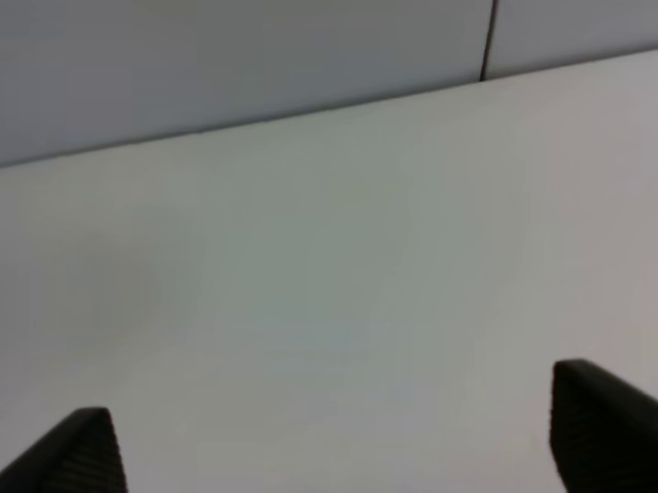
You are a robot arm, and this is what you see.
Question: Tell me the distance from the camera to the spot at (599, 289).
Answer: About 0.399 m

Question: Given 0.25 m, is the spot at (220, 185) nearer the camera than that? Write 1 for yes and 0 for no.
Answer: 0

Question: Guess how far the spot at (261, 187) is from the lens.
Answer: About 0.459 m

